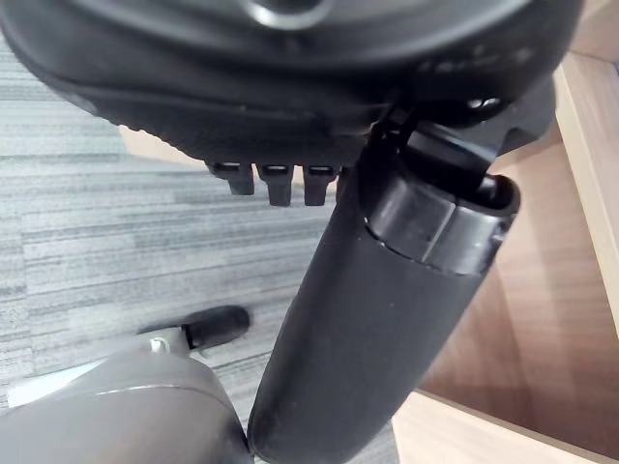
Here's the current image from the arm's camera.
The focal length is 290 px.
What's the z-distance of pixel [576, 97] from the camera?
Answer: 28.7cm
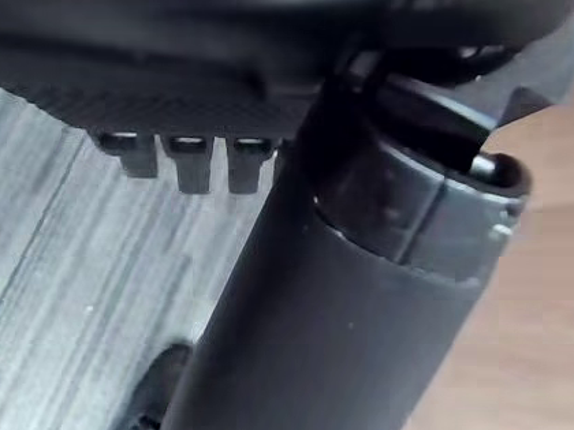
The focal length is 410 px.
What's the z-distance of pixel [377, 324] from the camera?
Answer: 5.1cm
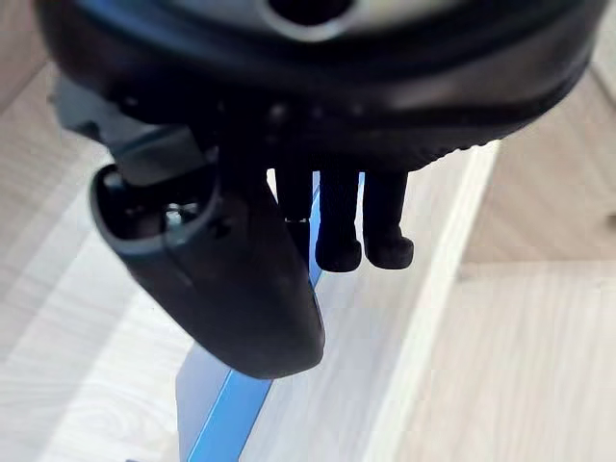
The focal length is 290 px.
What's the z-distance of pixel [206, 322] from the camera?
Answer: 6.8cm
